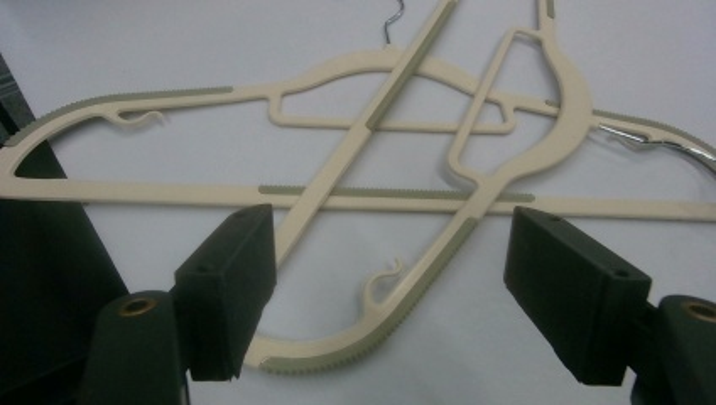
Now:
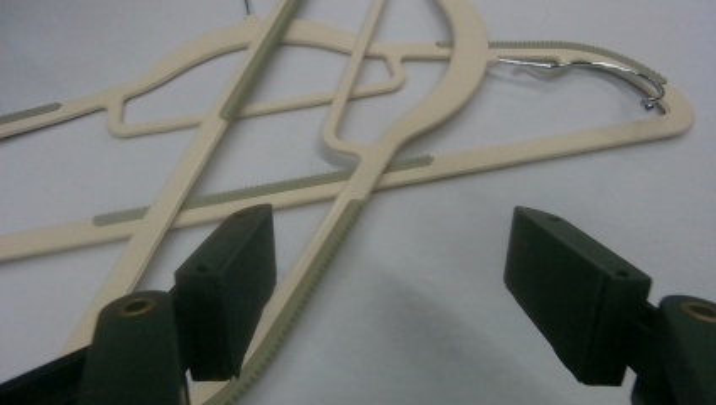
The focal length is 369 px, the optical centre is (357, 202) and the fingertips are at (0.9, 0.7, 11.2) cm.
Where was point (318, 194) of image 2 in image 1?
[440, 207]
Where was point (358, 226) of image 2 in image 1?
[471, 239]
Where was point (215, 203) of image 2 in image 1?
[357, 196]
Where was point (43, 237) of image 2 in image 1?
[218, 192]
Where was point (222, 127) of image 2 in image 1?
[367, 134]
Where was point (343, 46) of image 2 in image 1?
[467, 87]
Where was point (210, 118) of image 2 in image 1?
[358, 125]
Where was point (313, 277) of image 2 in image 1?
[433, 274]
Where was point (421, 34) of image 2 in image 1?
[531, 90]
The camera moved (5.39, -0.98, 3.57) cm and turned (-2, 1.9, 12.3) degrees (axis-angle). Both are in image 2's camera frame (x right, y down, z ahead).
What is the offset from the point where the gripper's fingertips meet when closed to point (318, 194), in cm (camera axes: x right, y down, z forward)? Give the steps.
Same point in image 1: (440, 207)
Lens distortion: small
Corrected for the turn = (440, 207) rotated by (2, -1.9, -12.3) degrees = (425, 178)
Shift in x = 425 − 318 = 107 px
Pixels from centre = 425 − 357 = 68 px
Depth = (focal length × move right − pixels from centre × move ahead) / shift = (369 × 5.39 − 68 × 3.57) / 107 = (1988.91 − 242.76) / 107 = 1746.15 / 107 = 16.3 cm
Right of the camera = (x − centre x) × depth / focal length = (318 − 357) × 16.3 / 369 = -1.7 cm
Down from the camera = (y − centre y) × depth / focal length = (194 − 202) × 16.3 / 369 = -0.4 cm
From the fingertips = (right, down, depth) − fingertips = (-1.7, -0.4, 16.3) − (0.9, 0.7, 11.2) = (-2.6, -1.1, 5.1) cm
Between the fingers? no
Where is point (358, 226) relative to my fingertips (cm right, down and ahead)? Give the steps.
Same point in image 1: (471, 239)
Lens distortion: small
Corrected for the turn = (471, 239) rotated by (2, -1.9, -12.3) degrees = (461, 202)
Shift in x = 461 − 358 = 103 px
Pixels from centre = 461 − 357 = 104 px
Depth = (focal length × move right − pixels from centre × move ahead) / shift = (369 × 5.39 − 104 × 3.57) / 103 = (1988.91 − 371.28) / 103 = 1617.63 / 103 = 15.7 cm
Right of the camera = (x − centre x) × depth / focal length = (358 − 357) × 15.7 / 369 = 0.0 cm
Down from the camera = (y − centre y) × depth / focal length = (226 − 202) × 15.7 / 369 = 1.0 cm
From the fingertips = (right, down, depth) − fingertips = (0.0, 1.0, 15.7) − (0.9, 0.7, 11.2) = (-0.9, 0.3, 4.5) cm
Between the fingers? no
